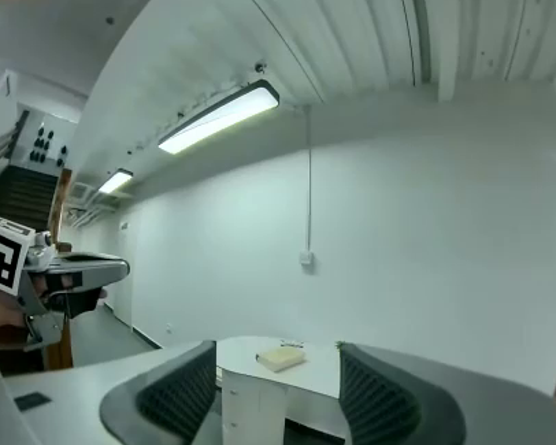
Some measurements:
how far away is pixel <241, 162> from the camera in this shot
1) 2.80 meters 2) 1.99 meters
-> 2)
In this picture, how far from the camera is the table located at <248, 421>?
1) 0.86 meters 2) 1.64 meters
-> 1)
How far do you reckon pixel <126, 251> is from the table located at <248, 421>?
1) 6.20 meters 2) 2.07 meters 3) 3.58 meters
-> 3)
